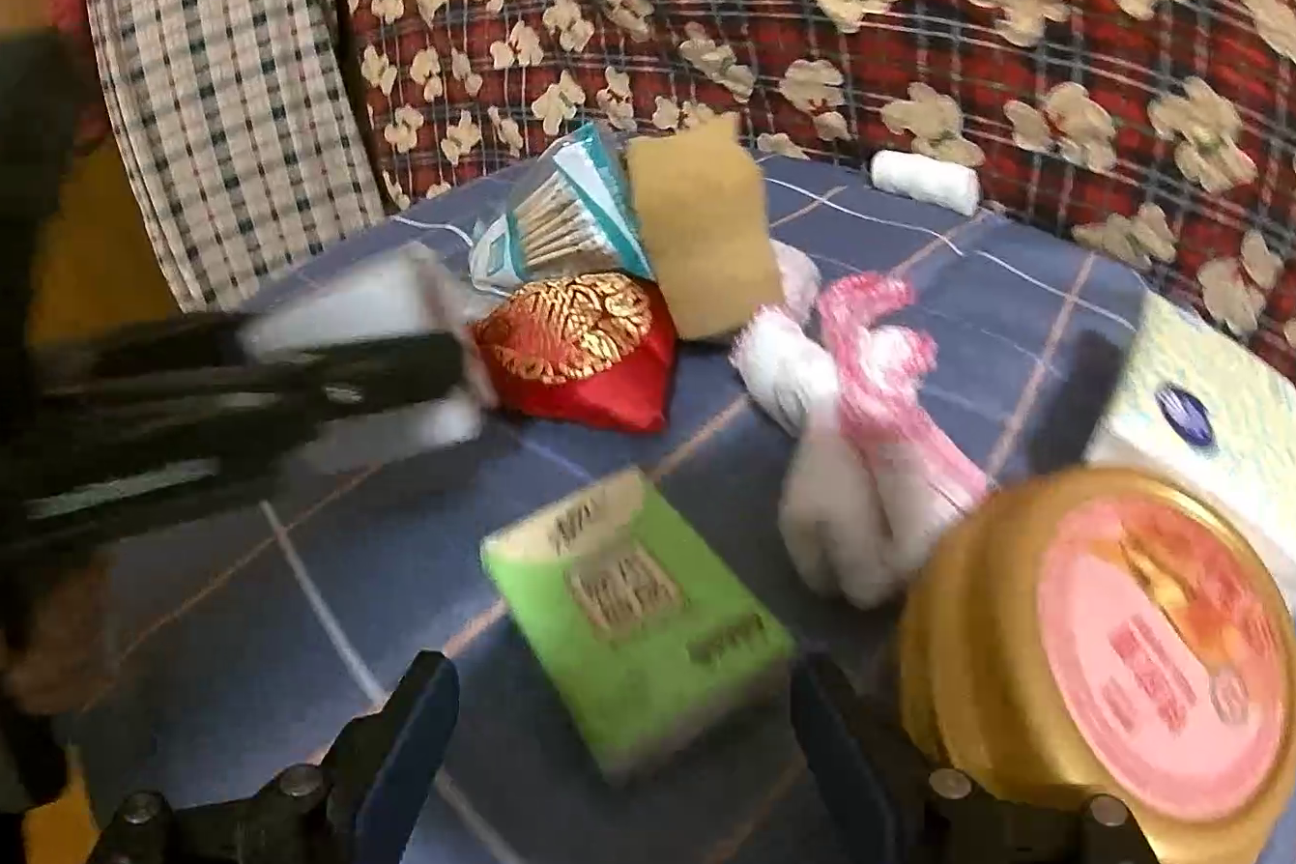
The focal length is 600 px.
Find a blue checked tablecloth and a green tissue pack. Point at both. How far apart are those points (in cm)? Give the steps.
Blue checked tablecloth: at (983, 276), depth ≈ 26.6 cm
Green tissue pack: at (635, 605), depth ≈ 13.1 cm
Difference across the image ≈ 24.6 cm
Depth difference = 26.6 - 13.1 = 13.5 cm
Total distance = sqrt(difference across the image^2 + depth difference^2) = sqrt(24.6^2 + 13.5^2) = 28.1 cm
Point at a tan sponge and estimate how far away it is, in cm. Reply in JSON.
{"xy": [703, 223], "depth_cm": 16.8}
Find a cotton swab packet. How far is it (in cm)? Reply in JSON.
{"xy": [562, 223], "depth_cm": 20.7}
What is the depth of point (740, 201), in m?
0.165
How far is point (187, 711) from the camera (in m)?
0.146
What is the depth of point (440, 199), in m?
0.421
